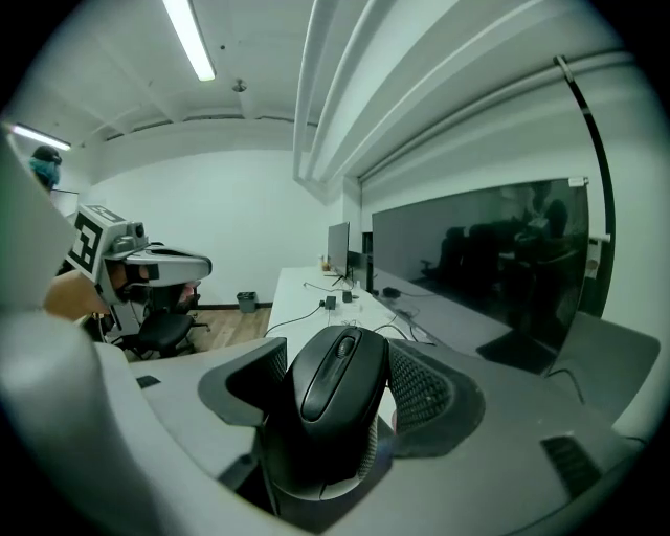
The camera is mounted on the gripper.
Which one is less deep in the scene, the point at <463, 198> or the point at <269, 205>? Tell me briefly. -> The point at <463, 198> is closer to the camera.
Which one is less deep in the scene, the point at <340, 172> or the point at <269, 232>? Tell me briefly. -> The point at <340, 172> is closer to the camera.
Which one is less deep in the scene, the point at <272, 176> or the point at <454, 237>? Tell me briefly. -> The point at <454, 237> is closer to the camera.
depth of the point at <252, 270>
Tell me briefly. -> Somewhere near 2.33m.
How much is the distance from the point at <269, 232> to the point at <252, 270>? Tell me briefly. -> Around 0.65m.
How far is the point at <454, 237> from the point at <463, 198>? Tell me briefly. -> About 0.08m, straight-line.
